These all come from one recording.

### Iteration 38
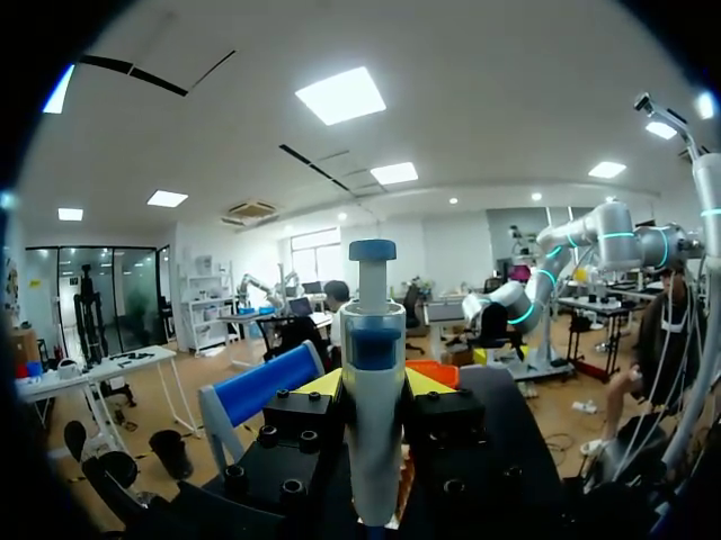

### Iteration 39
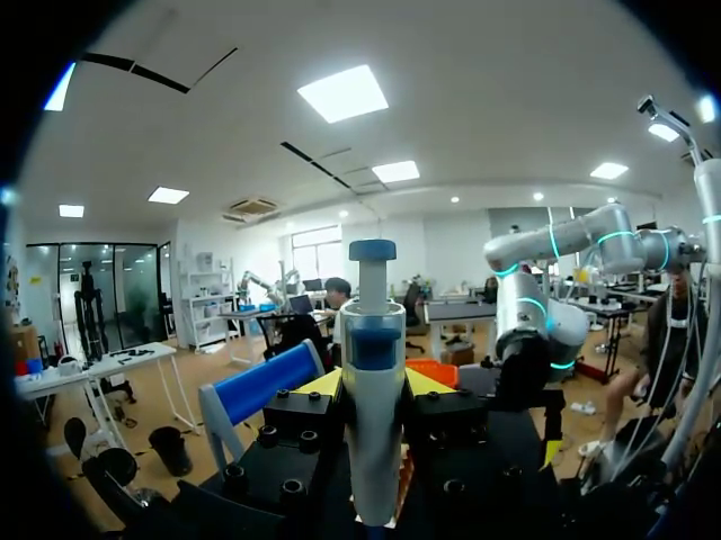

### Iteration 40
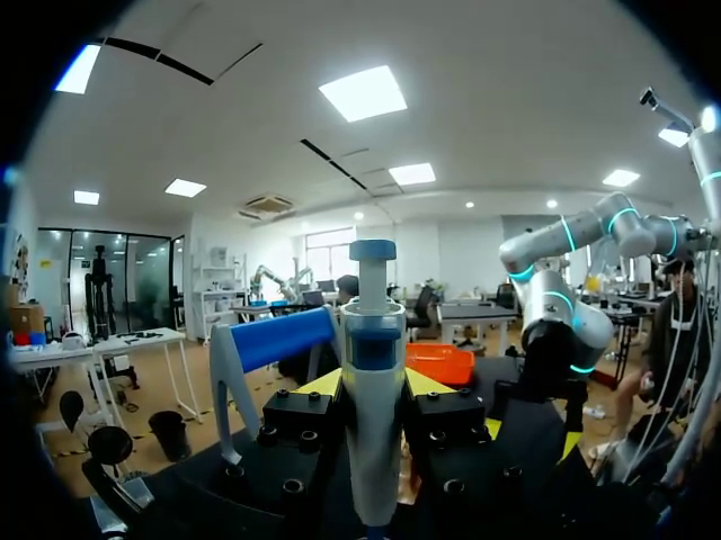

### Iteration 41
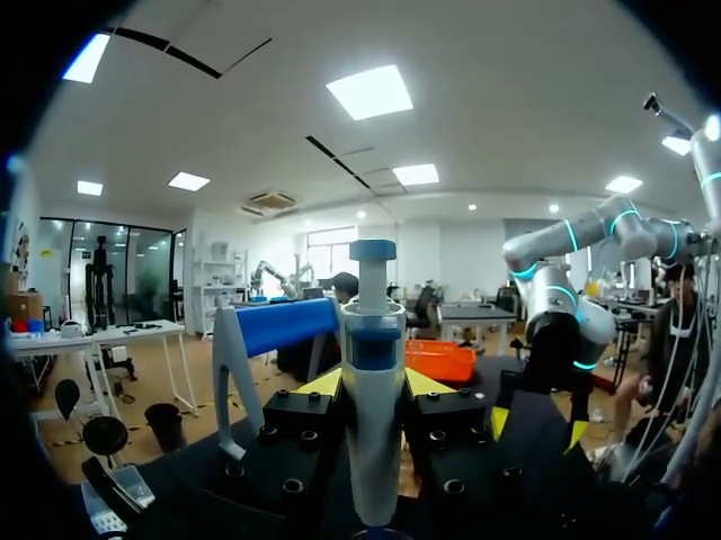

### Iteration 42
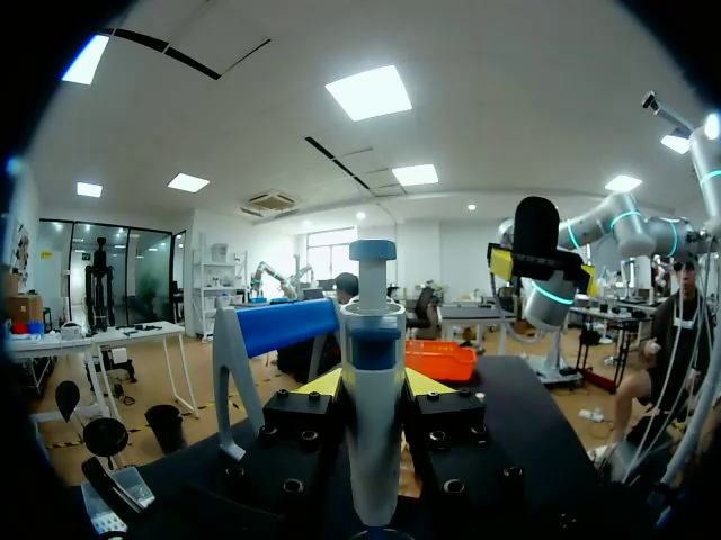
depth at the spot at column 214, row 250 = 13.3 feet
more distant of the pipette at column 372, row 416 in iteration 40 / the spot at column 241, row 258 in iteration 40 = the spot at column 241, row 258 in iteration 40
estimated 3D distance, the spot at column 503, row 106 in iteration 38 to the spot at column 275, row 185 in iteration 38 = 10.2 feet
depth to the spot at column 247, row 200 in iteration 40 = 12.4 feet
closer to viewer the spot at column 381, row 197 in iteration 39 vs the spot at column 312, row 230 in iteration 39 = the spot at column 381, row 197 in iteration 39
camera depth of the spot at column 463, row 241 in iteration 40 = 17.1 feet
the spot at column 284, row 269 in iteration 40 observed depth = 20.2 feet
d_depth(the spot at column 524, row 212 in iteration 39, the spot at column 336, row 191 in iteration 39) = 2.7 feet
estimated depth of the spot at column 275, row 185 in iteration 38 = 10.3 feet
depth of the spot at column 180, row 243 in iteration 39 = 11.8 feet
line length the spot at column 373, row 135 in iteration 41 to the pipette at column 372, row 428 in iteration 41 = 9.1 feet
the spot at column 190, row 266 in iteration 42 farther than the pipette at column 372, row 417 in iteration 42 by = 12.0 feet
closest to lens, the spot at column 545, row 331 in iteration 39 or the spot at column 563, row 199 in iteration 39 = the spot at column 545, row 331 in iteration 39
